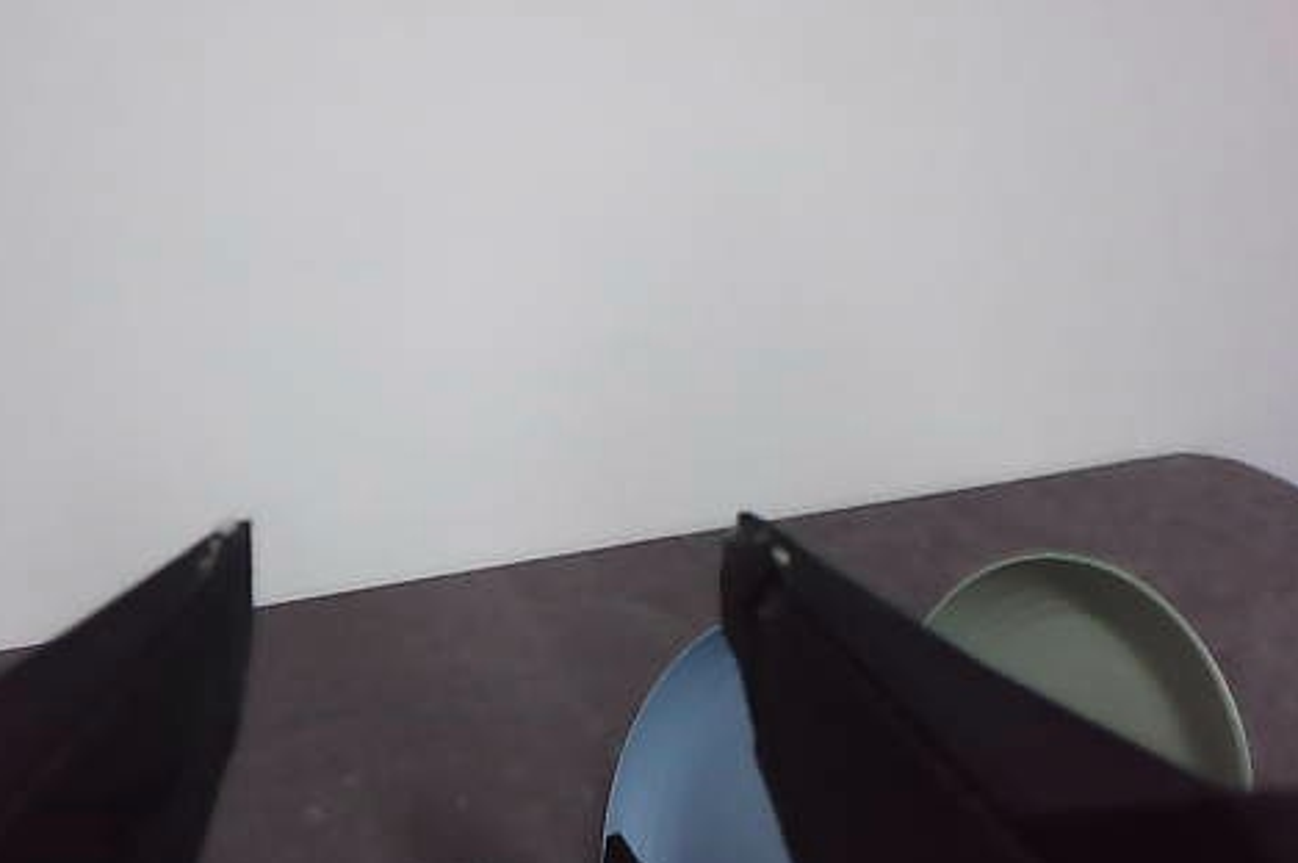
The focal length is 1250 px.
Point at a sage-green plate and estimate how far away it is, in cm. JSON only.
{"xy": [1064, 623], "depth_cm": 61.9}
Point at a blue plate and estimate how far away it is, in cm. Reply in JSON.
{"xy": [687, 803], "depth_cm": 60.4}
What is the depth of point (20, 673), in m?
0.097
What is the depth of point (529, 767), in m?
0.745
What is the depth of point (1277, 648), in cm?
84.2
